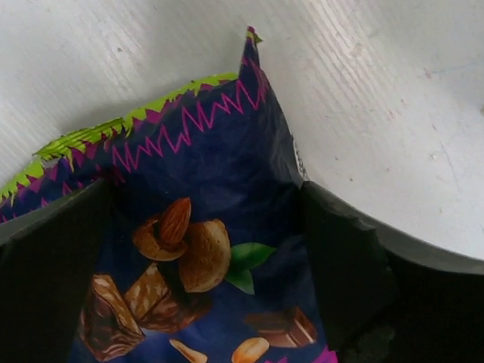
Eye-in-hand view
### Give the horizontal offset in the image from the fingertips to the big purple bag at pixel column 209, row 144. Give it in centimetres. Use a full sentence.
To line the gripper up with the big purple bag at pixel column 209, row 144, it needs to move 0.3 centimeters right.

